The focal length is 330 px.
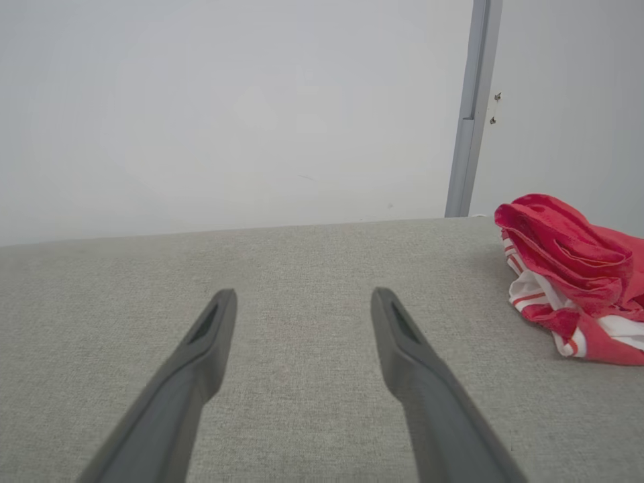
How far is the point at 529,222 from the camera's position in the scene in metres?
0.255

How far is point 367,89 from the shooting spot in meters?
0.535

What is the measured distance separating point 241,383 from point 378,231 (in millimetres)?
258

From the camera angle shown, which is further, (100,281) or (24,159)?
(24,159)

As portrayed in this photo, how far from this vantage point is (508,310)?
282 mm

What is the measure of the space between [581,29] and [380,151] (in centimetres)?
38.6

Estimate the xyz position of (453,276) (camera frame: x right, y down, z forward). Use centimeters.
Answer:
(12.5, 3.3, 32.5)

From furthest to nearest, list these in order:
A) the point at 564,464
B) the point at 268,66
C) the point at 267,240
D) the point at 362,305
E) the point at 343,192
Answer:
1. the point at 343,192
2. the point at 268,66
3. the point at 267,240
4. the point at 362,305
5. the point at 564,464

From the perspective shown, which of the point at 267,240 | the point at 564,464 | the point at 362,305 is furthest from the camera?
the point at 267,240

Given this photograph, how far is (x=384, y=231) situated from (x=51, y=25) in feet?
1.881

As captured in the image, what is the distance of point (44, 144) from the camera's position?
0.531 metres

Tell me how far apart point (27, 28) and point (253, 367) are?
1.999 feet

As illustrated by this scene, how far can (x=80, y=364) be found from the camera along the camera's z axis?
0.238 metres

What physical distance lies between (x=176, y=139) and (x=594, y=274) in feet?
1.864

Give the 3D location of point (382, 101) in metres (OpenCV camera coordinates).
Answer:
(0.099, -0.229, 0.547)

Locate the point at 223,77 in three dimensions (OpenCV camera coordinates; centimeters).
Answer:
(-15.4, -25.9, 50.7)

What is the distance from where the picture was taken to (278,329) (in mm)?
264

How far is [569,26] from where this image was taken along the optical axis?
55.5cm

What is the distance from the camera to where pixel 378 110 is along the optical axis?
55.2 centimetres

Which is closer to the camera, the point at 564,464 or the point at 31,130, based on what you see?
the point at 564,464

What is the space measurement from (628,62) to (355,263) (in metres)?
0.646

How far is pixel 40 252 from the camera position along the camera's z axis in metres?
0.418

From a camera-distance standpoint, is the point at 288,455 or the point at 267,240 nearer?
the point at 288,455
